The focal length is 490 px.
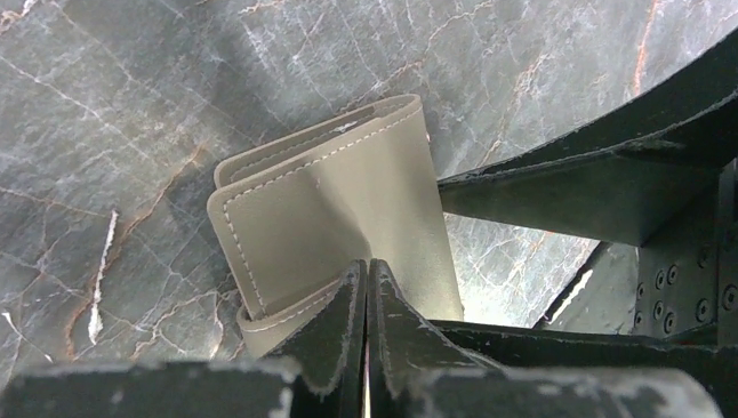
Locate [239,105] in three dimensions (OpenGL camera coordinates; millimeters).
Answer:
(-36, 29, -138)

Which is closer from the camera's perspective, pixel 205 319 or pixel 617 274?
pixel 205 319

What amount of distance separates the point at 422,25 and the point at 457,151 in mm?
51

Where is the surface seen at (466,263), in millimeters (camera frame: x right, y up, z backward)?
(42, -24, -214)

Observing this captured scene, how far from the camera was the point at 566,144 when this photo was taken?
0.145m

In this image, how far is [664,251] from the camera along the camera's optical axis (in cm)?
15.4

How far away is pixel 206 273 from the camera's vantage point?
5.57 inches

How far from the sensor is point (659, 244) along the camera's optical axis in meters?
0.159

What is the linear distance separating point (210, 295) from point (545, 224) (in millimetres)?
115

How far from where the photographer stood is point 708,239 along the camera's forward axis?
0.130 metres

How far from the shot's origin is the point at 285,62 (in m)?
0.145

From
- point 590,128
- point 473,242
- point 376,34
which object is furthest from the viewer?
point 473,242

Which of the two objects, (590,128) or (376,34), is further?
(376,34)

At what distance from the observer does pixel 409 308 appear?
10.4 cm

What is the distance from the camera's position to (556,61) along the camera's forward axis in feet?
0.749

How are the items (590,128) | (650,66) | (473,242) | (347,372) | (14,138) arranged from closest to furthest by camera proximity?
(347,372) < (14,138) < (590,128) < (473,242) < (650,66)

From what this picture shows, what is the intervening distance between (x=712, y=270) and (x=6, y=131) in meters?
0.172

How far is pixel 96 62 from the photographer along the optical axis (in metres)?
0.115

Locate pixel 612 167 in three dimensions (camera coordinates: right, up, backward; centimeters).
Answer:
(6.8, 1.2, -13.7)

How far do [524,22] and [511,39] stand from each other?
1.1cm

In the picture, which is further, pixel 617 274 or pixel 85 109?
pixel 617 274

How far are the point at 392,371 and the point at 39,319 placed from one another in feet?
0.309

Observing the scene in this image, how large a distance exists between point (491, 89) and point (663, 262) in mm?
93
